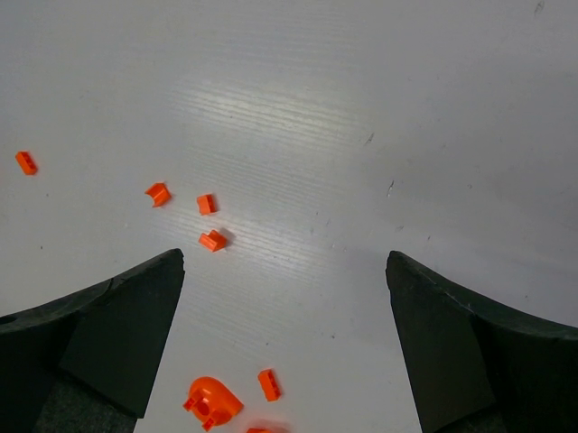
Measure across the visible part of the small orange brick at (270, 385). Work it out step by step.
Physical span ≈ 2.6 cm
Opposite edges: (264, 370), (276, 400)
Apparent span = √((276 − 264)² + (400 − 370)²) = 32 px
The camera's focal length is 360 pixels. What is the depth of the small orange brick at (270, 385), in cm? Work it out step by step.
Distance from the camera = focal length × physical span / apparent span = 360 × 2.6 / 32 = 29.2 cm
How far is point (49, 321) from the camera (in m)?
0.075
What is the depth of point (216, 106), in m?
0.283
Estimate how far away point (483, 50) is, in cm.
21.6
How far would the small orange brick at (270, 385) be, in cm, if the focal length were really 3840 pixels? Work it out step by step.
Distance from the camera = focal length × physical span / apparent span = 3840 × 2.6 / 32 = 312.0 cm
